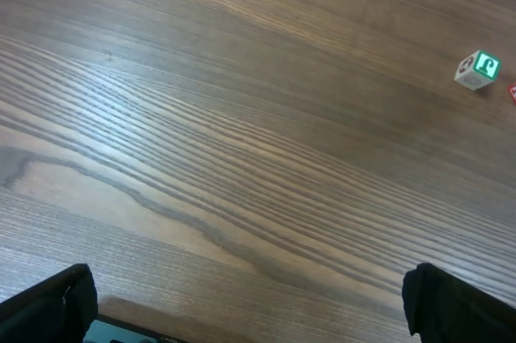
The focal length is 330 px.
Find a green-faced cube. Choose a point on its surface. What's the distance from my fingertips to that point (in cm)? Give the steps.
Where the fingertips would meet: pixel (253, 282), depth ≈ 9.5 cm
Green-faced cube: pixel (478, 71), depth ≈ 37.4 cm
Ahead = object depth - fingertip depth = 37.4 - 9.5 = 27.9 cm
Right of the fingertips ≈ 25.6 cm
Down from the fingertips ≈ -14.3 cm
Distance = √(ahead² + right² + down²) = √(27.9² + 25.6² + (-14.3)²) = 40.5 cm
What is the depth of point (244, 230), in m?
0.346
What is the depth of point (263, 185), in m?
0.356
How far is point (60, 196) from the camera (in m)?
0.332
